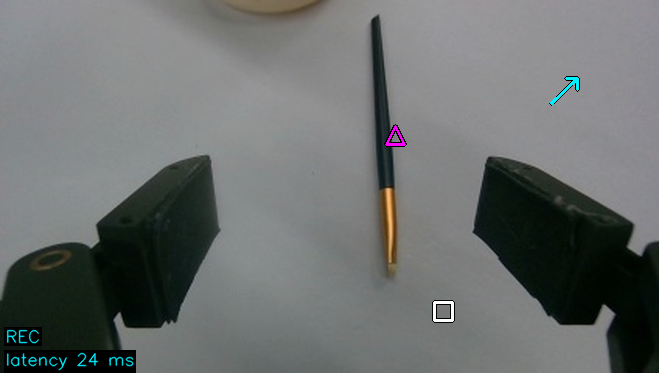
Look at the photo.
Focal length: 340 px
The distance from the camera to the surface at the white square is 15.1 cm.
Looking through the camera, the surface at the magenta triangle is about 18.0 cm away.
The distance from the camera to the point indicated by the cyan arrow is 19.4 cm.
